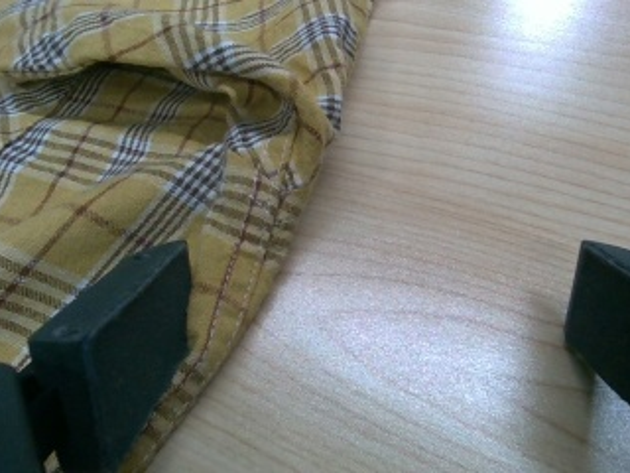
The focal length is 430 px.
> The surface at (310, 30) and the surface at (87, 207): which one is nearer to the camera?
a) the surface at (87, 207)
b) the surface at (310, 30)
a
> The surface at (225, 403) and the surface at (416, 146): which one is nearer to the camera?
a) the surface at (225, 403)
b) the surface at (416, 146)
a
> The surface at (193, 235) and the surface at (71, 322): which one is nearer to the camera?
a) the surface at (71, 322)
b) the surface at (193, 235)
a
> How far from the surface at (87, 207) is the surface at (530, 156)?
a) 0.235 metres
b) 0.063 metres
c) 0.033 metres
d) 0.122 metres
d
